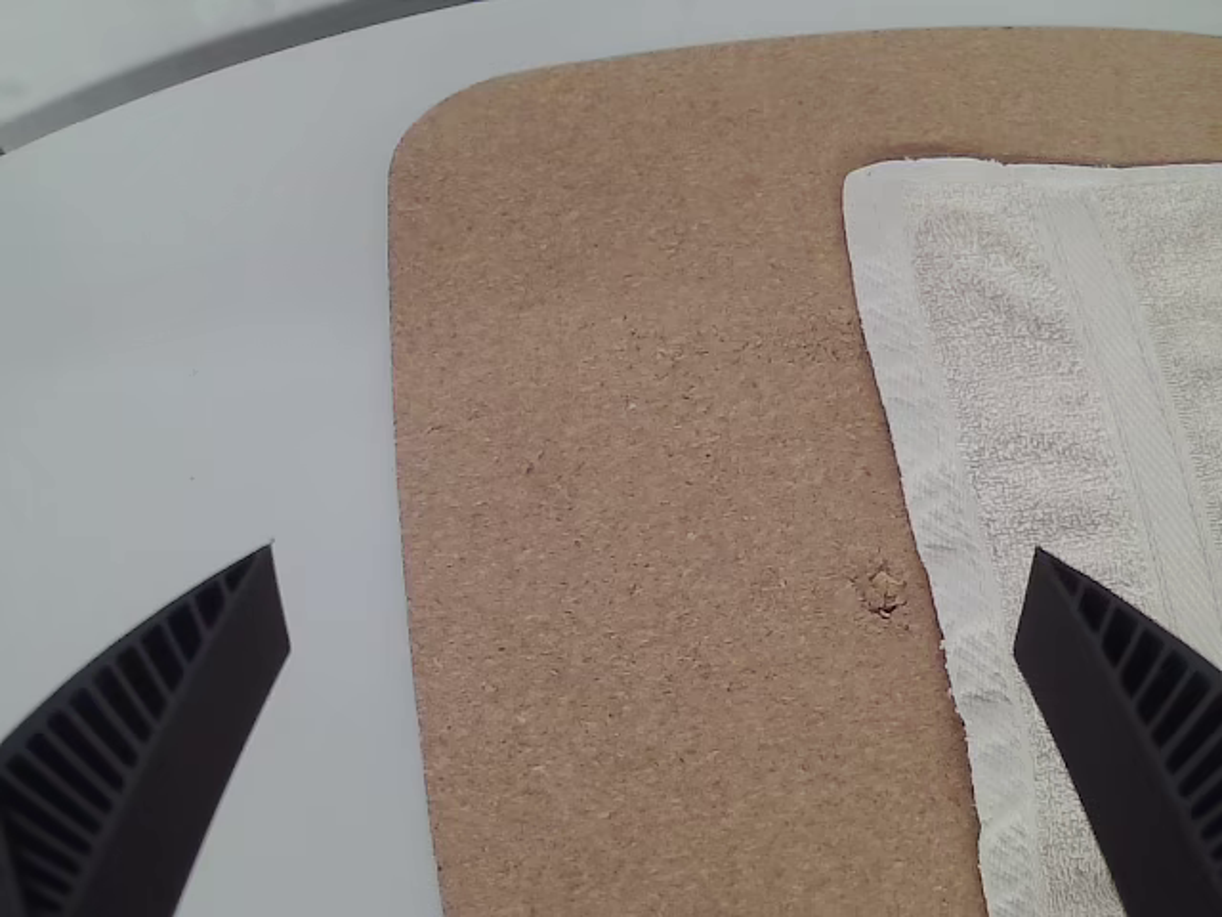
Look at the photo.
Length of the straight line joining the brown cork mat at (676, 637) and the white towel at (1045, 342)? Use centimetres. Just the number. 13.4
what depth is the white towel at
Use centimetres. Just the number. 28.3
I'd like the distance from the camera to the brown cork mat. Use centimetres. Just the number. 26.0
